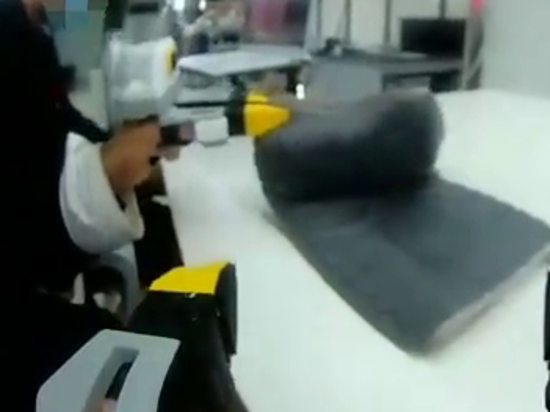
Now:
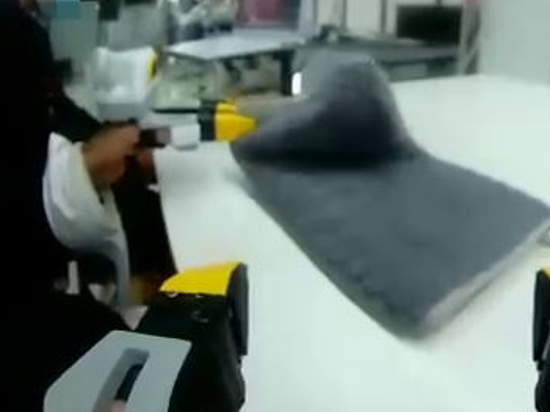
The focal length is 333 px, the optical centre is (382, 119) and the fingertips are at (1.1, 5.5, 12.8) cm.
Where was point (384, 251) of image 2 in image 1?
[394, 270]
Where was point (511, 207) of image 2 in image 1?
[515, 228]
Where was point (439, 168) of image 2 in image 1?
[445, 188]
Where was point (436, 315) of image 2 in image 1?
[444, 334]
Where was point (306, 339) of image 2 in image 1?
[319, 354]
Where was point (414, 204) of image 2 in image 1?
[422, 224]
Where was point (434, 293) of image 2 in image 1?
[442, 311]
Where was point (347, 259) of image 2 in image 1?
[359, 278]
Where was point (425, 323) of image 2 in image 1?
[433, 341]
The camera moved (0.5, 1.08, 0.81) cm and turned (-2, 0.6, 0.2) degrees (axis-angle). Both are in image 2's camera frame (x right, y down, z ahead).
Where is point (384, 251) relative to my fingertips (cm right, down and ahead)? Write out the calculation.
Match in image 1: (394, 270)
Lens distortion: too large to triangulate
Depth by eye ~ 21.8 cm
Right of the camera ~ 0.2 cm
Down from the camera ~ 9.1 cm
Offset = (right, down, depth) - fingertips = (0.2, 9.1, 21.8) - (1.1, 5.5, 12.8) = (-0.9, 3.6, 9.0) cm
Between the fingers? no
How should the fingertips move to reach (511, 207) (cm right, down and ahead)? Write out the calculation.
Match in image 1: (515, 228)
Lens distortion: too large to triangulate
Depth by eye ~ 25.5 cm
Right of the camera ~ 10.8 cm
Down from the camera ~ 7.3 cm
Offset = (right, down, depth) - fingertips = (10.8, 7.3, 25.5) - (1.1, 5.5, 12.8) = (9.7, 1.8, 12.7) cm
Between the fingers? no
